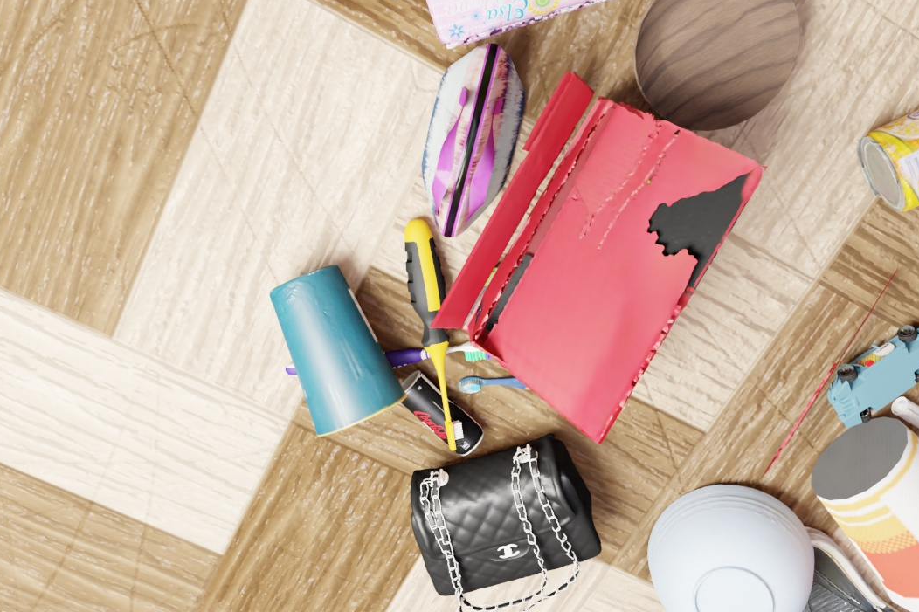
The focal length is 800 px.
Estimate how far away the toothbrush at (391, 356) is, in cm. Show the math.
Opposite edges: (287, 366), (484, 352)
Actual size across the view ≈ 16.9 cm
Size in the image = √((484 - 287)² + (366 - 352)²) = 197 px
Distance = focal length · actual size / size in the image = 800 · 16.9 / 197 = 68.6 cm
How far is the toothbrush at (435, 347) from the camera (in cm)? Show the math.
Opposite edges: (411, 220), (456, 450)
Actual size across the view ≈ 19.3 cm
Size in the image = √((456 - 411)² + (450 - 220)²) = 234 px
Distance = focal length · actual size / size in the image = 800 · 19.3 / 234 = 66.0 cm
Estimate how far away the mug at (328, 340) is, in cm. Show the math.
Opposite edges: (299, 276), (364, 420)
Actual size across the view ≈ 12.7 cm
Size in the image = √((364 - 299)² + (420 - 276)²) = 158 px
Distance = focal length · actual size / size in the image = 800 · 12.7 / 158 = 64.3 cm
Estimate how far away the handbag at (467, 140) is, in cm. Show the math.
Opposite edges: (494, 43), (448, 237)
Actual size across the view ≈ 13.6 cm
Size in the image = √((494 - 448)² + (237 - 43)²) = 199 px
Distance = focal length · actual size / size in the image = 800 · 13.6 / 199 = 54.7 cm
